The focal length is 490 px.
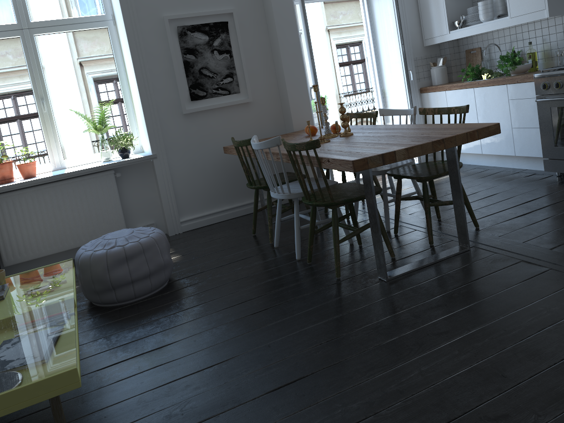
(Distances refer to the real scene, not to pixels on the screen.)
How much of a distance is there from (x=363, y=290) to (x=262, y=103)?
2.60 metres

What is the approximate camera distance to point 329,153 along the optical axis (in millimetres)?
2822

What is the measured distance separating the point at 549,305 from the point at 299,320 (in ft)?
3.70

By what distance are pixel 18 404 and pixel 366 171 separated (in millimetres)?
1822

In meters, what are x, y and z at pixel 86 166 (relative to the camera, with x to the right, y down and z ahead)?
(-1.73, -0.40, 4.32)

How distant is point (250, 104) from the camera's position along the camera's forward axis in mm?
4680

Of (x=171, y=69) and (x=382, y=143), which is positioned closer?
(x=382, y=143)

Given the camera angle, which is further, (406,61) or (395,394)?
(406,61)

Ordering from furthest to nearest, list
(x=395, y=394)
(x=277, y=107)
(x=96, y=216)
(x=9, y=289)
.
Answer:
(x=9, y=289) > (x=277, y=107) > (x=96, y=216) > (x=395, y=394)

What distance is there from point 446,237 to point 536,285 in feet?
2.85

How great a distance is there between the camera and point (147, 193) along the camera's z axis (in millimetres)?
4537

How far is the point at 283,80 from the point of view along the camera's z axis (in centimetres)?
460

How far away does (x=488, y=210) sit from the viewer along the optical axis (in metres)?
3.61

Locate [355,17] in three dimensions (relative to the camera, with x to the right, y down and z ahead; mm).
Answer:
(2228, -5845, 14216)

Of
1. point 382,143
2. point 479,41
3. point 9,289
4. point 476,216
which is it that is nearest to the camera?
point 382,143

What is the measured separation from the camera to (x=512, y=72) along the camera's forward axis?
14.6ft

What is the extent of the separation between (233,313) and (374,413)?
3.69 feet

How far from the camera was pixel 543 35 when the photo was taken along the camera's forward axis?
4.45m

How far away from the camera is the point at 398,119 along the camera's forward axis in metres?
15.7

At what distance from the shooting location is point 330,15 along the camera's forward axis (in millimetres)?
13873

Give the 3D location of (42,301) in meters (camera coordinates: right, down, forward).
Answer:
(-4.15, 1.54, 8.71)

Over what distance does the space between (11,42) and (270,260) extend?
10.1ft
